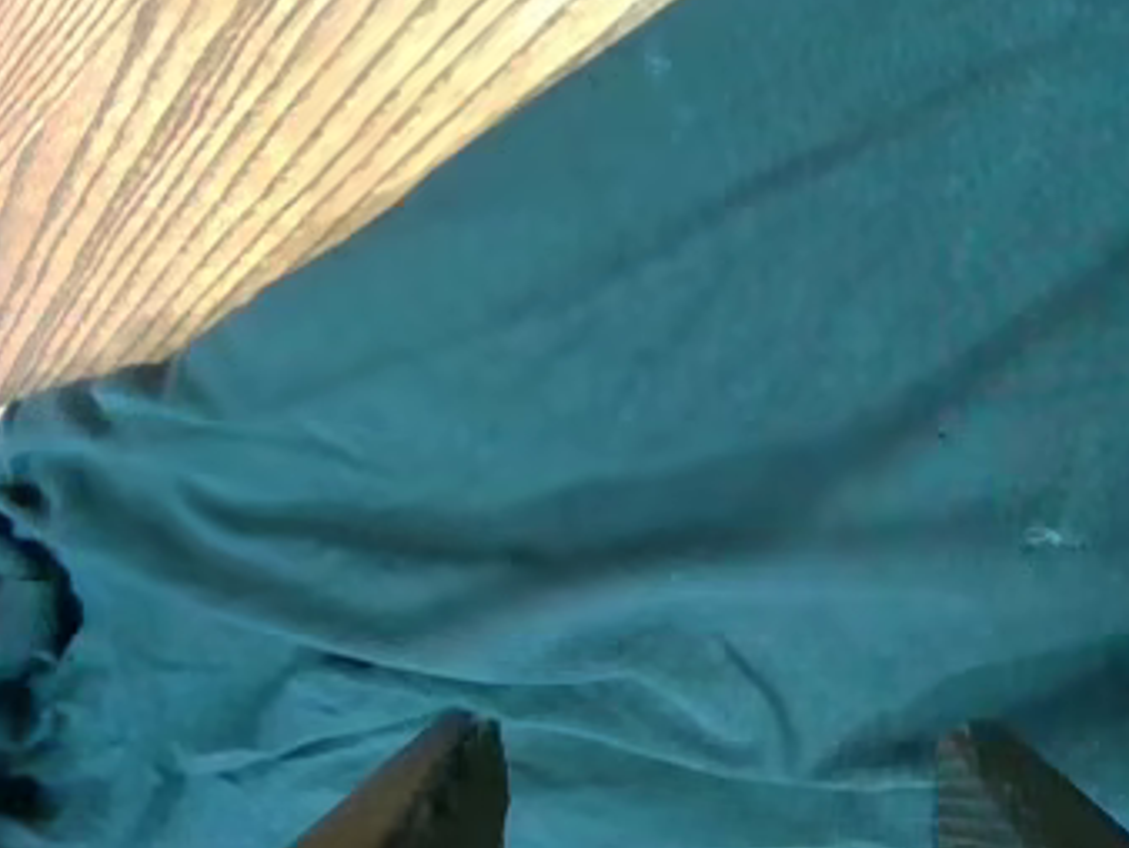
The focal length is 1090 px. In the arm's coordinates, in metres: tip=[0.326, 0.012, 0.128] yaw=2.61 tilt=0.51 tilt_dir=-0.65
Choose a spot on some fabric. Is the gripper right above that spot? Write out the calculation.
Fabric: pixel (1077, 345)
Spot straight below the gripper: (1073, 331)
Error right in the image: about 0.001 m
Error up in the image: about -0.003 m
Image right, in the arm's axes = (cos(yaw), sin(yaw)) = (cos(2.61), sin(2.61)) = (-0.862, 0.507)
Image up, in the arm's axes = (-sin(yaw), cos(yaw)) = (-0.507, -0.862)
Move = error right * image right + error up * image up = 0.001 * (-0.862, 0.507) + (-0.003) * (-0.507, -0.862) = (0.001, 0.003) m
Goal = tip + move = (0.326, 0.012) + (0.001, 0.003) = (0.327, 0.015) m
Distance to move = sqrt(0.001^2 + 0.003^2) = 0.003 m
Lined up (within 0.02 m)? 0.003 < 0.02, so yes
